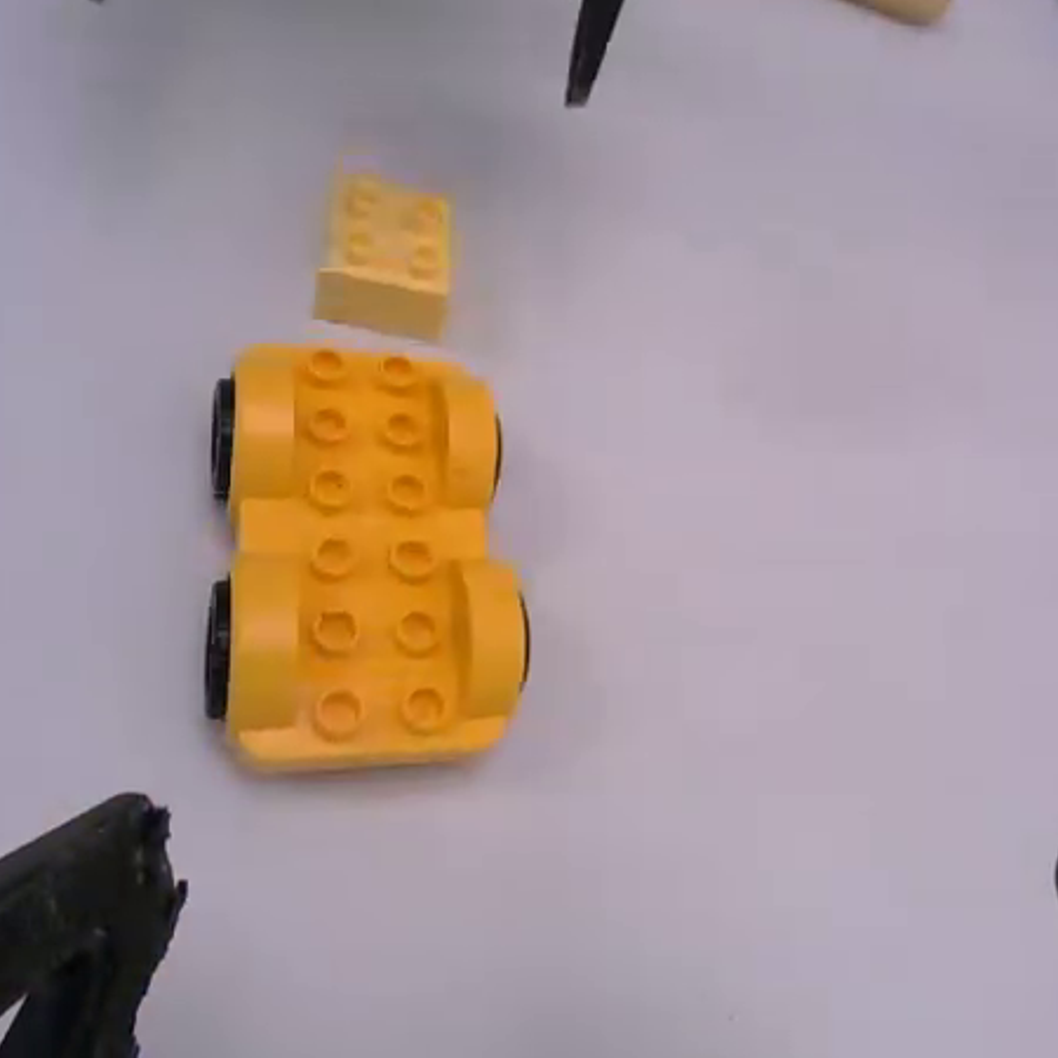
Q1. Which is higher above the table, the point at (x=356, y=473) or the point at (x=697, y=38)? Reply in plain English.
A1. It's the point at (x=356, y=473).

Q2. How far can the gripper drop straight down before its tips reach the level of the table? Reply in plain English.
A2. I'd estimate 10.7 cm.

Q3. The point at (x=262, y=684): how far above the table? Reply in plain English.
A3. It's 2.8 cm up.

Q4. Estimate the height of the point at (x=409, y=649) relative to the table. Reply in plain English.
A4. Its height is 2.6 cm.

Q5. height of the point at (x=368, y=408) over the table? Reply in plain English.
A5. Its height is 2.3 cm.

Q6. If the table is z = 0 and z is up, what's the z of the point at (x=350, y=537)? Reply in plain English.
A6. Its height is 2.3 cm.

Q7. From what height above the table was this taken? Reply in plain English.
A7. The camera is at 19.8 cm.

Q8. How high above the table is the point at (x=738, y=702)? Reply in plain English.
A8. Its height is 0.0 cm.

